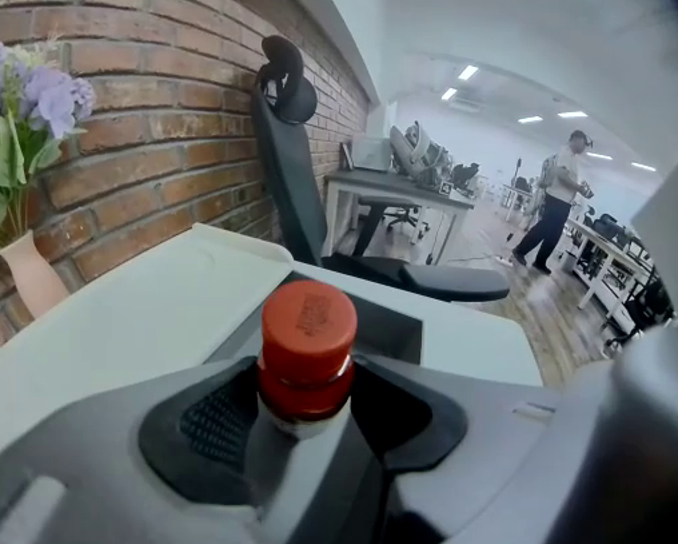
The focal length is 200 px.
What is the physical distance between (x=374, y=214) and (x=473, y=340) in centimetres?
71.4

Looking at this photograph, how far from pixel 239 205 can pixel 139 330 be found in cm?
46.1

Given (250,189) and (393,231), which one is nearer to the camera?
(250,189)

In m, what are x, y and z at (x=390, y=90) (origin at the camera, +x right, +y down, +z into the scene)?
(0.636, -1.937, 1.719)

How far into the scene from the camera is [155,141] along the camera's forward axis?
8.06 inches

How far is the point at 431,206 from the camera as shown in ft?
3.269

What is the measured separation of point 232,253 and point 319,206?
0.567 metres

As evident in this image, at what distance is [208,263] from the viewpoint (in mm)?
150

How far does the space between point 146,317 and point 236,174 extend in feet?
1.476

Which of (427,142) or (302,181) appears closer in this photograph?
(302,181)

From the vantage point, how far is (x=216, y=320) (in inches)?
4.31

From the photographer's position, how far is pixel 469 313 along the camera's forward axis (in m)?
0.262

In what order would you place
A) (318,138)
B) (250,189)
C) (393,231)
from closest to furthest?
(250,189)
(318,138)
(393,231)

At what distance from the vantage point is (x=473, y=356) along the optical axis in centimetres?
20.1

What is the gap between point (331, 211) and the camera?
118.2cm

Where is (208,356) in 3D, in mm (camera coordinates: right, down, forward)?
(-70, 48, 92)

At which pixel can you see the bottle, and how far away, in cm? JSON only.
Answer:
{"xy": [307, 349], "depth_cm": 5.3}

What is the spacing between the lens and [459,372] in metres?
0.183
